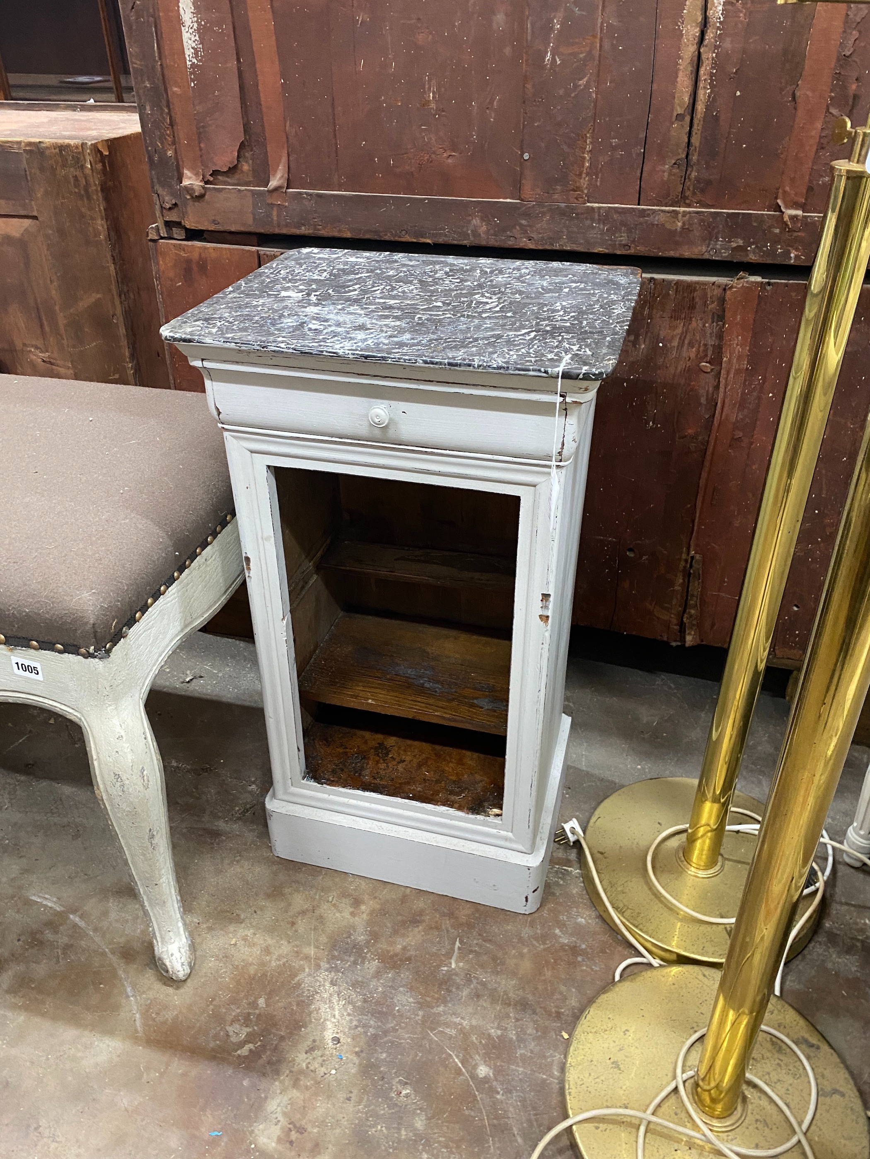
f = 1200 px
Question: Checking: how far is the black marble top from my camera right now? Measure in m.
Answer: Approximately 1.22 m

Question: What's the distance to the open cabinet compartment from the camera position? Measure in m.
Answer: Approximately 1.63 m

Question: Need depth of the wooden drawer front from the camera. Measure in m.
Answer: Approximately 1.17 m

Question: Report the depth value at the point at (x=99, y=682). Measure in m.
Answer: Approximately 1.19 m

